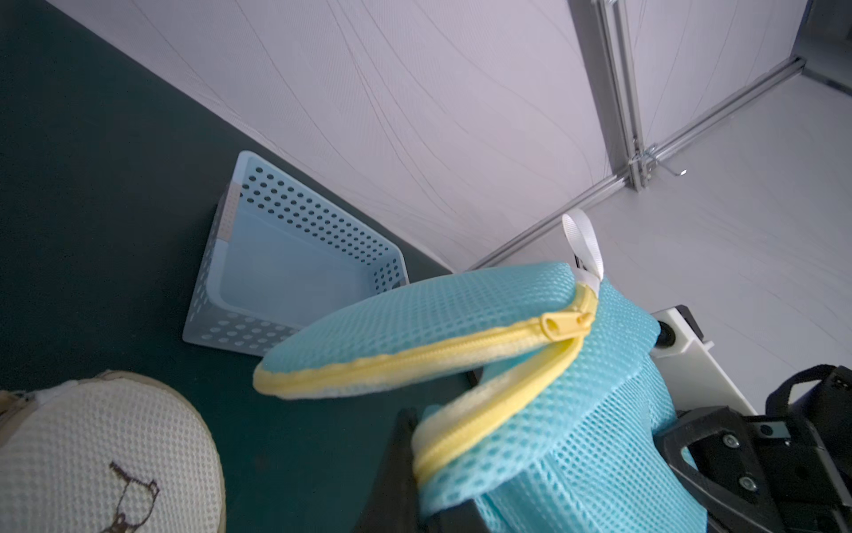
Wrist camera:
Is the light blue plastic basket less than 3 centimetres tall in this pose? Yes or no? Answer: No
